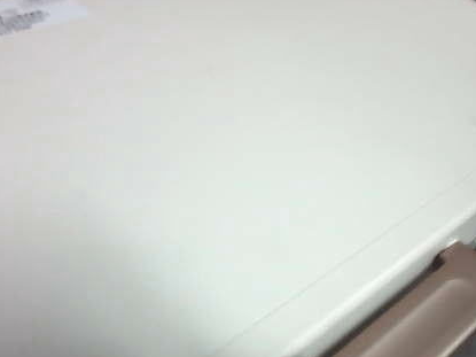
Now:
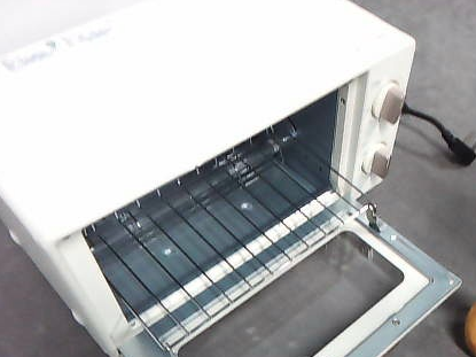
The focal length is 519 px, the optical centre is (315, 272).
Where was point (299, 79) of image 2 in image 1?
[463, 166]
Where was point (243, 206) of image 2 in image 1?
hidden
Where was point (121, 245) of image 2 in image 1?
out of view
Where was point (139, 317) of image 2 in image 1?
out of view
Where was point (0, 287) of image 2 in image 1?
out of view
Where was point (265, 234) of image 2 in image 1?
out of view
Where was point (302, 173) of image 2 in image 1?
hidden
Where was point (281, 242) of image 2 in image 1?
out of view
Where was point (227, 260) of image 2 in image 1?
out of view
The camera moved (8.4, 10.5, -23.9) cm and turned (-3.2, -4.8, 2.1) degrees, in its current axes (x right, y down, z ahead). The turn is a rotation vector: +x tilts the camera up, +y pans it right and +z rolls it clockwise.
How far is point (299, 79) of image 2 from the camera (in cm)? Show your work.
Match in image 1: (463, 166)
Lens distortion: small
Without the rotation = (463, 166) rotated by (3.2, 4.8, -2.1) degrees = (509, 126)
Parallax in x = 509 − 299 = 210 px
Pixels from centre = 509 − 315 = 194 px
Depth = (focal length × move right − pixels from centre × move ahead) ÷ parallax = (519 × 8.4 − 194 × (-23.9)) ÷ 210 = (4359.6 − (-4636.6)) ÷ 210 = 8996.2 ÷ 210 = 42.8 cm
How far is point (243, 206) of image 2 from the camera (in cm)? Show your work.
Match in image 1: hidden, so can't triangulate
Depth ≈ 59.3 cm
